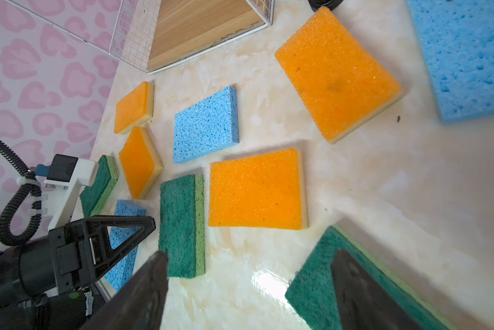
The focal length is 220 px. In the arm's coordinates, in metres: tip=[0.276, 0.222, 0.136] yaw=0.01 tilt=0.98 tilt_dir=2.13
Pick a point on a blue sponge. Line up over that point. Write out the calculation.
Blue sponge: at (487, 3)
Where the gripper would land: (330, 239)
Error right in the picture ≈ 0.125 m
Error up in the picture ≈ 0.148 m
Picture right, in the arm's axes = (cos(yaw), sin(yaw)) = (cos(0.01), sin(0.01)) = (1.000, 0.010)
Picture up, in the arm's axes = (-sin(yaw), cos(yaw)) = (-0.010, 1.000)
Move = error right × picture right + error up × picture up = 0.125 × (1.000, 0.010) + 0.148 × (-0.010, 1.000) = (0.124, 0.149) m
New position = tip + move = (0.276, 0.222) + (0.124, 0.149) = (0.400, 0.371) m
Distance to move = √(0.124² + 0.149²) = 0.194 m
Lined up before the move (within 0.02 m)? 0.194 ≥ 0.02, so no
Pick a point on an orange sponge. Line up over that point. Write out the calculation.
Orange sponge: at (346, 88)
Where the gripper would land: (330, 239)
Error right in the picture ≈ 0.028 m
Error up in the picture ≈ 0.115 m
Picture right, in the arm's axes = (cos(yaw), sin(yaw)) = (cos(0.01), sin(0.01)) = (1.000, 0.010)
Picture up, in the arm's axes = (-sin(yaw), cos(yaw)) = (-0.010, 1.000)
Move = error right × picture right + error up × picture up = 0.028 × (1.000, 0.010) + 0.115 × (-0.010, 1.000) = (0.027, 0.115) m
New position = tip + move = (0.276, 0.222) + (0.027, 0.115) = (0.303, 0.337) m
Distance to move = √(0.027² + 0.115²) = 0.118 m
Lined up before the move (within 0.02 m)? 0.118 ≥ 0.02, so no
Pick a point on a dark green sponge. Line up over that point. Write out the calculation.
Dark green sponge: at (181, 243)
Where the gripper would land: (330, 239)
Error right in the picture ≈ -0.190 m
Error up in the picture ≈ -0.013 m
Picture right, in the arm's axes = (cos(yaw), sin(yaw)) = (cos(0.01), sin(0.01)) = (1.000, 0.010)
Picture up, in the arm's axes = (-sin(yaw), cos(yaw)) = (-0.010, 1.000)
Move = error right × picture right + error up × picture up = -0.190 × (1.000, 0.010) + (-0.013) × (-0.010, 1.000) = (-0.190, -0.015) m
New position = tip + move = (0.276, 0.222) + (-0.190, -0.015) = (0.086, 0.207) m
Distance to move = √((-0.190)² + (-0.015)²) = 0.191 m
Lined up before the move (within 0.02 m)? 0.191 ≥ 0.02, so no
